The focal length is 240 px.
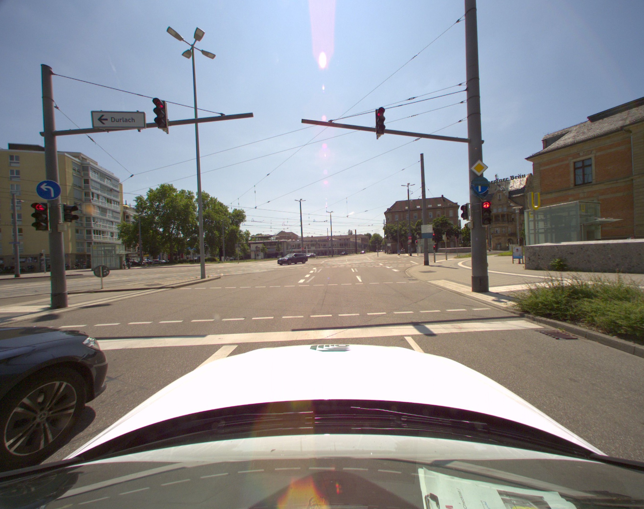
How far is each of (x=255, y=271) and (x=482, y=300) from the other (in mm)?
18407

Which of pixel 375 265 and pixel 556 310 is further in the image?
pixel 375 265

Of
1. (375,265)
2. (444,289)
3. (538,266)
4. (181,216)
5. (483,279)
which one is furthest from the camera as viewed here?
(181,216)

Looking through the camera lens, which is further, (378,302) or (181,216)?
(181,216)

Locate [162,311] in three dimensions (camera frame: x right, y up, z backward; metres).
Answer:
(-4.50, -1.59, -6.61)

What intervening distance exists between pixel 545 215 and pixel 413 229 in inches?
2396

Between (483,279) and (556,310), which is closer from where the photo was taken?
(556,310)

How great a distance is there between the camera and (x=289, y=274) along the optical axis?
59.1 feet

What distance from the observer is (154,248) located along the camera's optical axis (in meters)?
53.2

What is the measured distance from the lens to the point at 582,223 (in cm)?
1715

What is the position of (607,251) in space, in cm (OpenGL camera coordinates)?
(1247, 7, -1070)

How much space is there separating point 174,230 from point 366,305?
77583mm

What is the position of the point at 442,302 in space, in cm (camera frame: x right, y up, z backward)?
(341, -144, -707)

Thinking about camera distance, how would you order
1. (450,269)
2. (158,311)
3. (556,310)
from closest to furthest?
(556,310), (158,311), (450,269)

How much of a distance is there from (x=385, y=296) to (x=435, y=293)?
1989 millimetres

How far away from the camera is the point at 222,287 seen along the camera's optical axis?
11.6 meters

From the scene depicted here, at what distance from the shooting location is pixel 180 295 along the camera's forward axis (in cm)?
947

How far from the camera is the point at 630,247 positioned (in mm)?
10064

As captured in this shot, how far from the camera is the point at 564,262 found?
12.1 meters

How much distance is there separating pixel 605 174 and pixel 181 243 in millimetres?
76668

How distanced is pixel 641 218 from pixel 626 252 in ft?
55.3

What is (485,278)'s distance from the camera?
1145 centimetres

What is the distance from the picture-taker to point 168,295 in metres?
9.53
